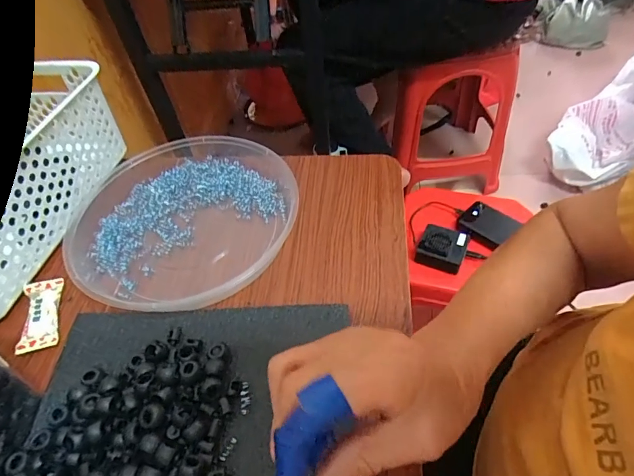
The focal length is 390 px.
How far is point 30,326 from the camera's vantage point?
1.169ft

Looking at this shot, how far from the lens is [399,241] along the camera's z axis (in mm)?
403

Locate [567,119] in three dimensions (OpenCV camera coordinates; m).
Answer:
(0.704, -0.334, 1.107)

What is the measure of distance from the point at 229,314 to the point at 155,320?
0.069 m

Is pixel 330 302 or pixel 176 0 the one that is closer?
pixel 330 302

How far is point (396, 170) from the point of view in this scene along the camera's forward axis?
47.4 cm

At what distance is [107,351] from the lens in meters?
0.340

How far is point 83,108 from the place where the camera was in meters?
0.437

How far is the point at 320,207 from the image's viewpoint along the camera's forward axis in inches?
17.15

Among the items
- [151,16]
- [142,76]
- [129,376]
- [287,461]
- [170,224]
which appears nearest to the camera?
[287,461]

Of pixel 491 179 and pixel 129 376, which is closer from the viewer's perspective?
pixel 129 376

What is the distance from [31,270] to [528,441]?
471mm

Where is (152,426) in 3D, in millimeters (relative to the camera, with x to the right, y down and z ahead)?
(-114, 131, 273)

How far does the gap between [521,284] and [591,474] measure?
0.389 feet

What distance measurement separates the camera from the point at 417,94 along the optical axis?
100.3 cm

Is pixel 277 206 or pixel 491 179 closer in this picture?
pixel 277 206

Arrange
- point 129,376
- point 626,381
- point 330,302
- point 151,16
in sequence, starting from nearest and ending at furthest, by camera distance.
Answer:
point 626,381, point 129,376, point 330,302, point 151,16

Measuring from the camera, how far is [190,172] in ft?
1.576

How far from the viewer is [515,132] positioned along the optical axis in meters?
1.452

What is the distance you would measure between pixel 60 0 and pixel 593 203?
2.896ft

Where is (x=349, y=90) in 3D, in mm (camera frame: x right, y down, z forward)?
(84, -377, 1003)

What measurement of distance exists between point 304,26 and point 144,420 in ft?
2.619

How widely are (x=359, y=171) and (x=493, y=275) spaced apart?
0.723 feet
